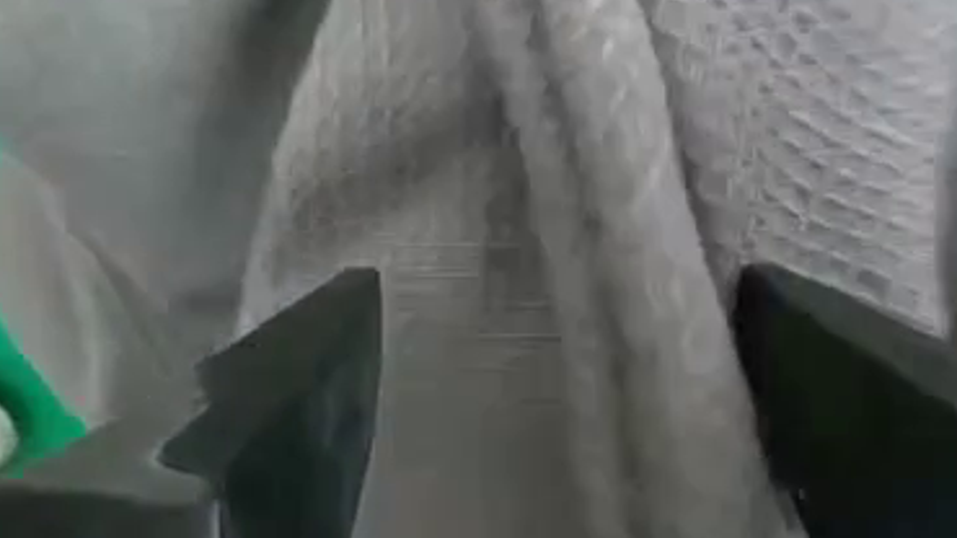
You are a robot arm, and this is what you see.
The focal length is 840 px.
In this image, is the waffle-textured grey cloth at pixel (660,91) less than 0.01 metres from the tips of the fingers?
Nope.

